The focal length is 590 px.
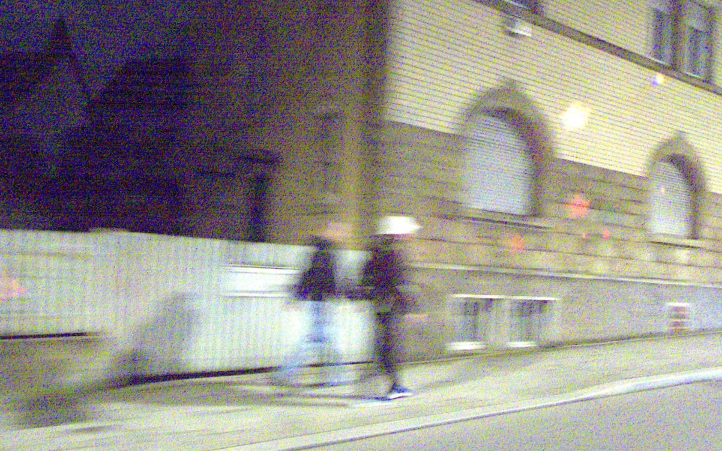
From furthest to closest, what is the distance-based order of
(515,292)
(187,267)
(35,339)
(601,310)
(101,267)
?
(601,310)
(515,292)
(187,267)
(101,267)
(35,339)

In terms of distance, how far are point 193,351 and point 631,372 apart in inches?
201

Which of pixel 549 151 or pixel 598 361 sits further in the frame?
pixel 549 151

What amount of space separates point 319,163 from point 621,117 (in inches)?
217

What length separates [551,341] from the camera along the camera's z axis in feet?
31.8

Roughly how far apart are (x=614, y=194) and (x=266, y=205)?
612 cm

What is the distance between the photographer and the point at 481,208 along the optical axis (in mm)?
8834

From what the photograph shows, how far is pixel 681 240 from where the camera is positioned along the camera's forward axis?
39.5 ft

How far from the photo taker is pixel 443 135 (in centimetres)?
845

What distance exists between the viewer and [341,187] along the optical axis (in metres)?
8.71

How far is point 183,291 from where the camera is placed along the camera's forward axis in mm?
6285

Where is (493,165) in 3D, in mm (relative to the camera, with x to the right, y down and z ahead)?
(2021, -880, 9400)

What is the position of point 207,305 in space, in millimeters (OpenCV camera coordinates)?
(-1693, 840, 6324)

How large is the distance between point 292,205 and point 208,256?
11.7ft

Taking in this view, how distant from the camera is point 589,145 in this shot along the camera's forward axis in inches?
411

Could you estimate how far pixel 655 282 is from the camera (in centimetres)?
1139

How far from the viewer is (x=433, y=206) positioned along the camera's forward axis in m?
8.26

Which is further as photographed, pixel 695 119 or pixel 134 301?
pixel 695 119

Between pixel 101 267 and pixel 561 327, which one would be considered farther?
pixel 561 327

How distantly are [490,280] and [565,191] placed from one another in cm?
221

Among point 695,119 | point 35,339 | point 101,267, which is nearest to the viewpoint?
point 35,339

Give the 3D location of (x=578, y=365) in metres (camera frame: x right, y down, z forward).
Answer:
(2.70, 1.69, 7.60)

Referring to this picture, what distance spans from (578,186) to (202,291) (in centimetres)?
673
